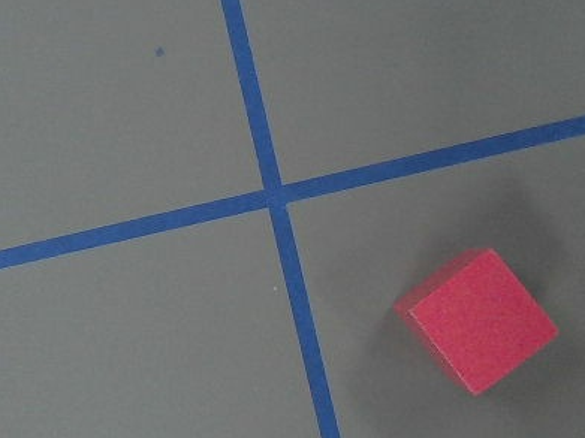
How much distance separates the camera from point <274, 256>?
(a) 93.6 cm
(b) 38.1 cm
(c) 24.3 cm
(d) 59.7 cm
(b)
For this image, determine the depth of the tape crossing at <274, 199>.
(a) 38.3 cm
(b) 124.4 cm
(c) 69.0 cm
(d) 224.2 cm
(a)
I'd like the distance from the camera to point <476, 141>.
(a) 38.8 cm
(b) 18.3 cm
(a)
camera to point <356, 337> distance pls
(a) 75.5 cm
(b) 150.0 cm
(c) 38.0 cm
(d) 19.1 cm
(c)
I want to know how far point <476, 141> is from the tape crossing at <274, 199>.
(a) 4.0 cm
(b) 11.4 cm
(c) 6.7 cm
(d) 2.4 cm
(b)
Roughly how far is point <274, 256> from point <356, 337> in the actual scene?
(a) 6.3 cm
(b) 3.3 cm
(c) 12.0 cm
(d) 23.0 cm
(a)
